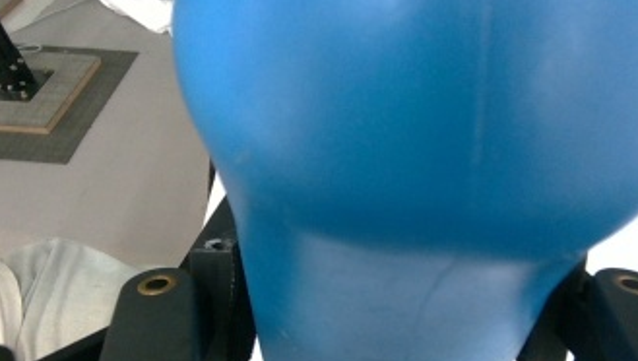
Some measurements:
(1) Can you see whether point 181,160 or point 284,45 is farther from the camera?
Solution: point 181,160
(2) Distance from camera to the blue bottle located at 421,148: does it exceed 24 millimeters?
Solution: yes
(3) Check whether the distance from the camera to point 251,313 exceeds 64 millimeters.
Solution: yes
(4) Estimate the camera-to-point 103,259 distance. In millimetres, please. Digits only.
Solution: 461
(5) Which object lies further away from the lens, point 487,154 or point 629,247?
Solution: point 629,247
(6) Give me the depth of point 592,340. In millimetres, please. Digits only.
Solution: 67
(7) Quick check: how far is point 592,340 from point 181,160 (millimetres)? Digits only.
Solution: 1257
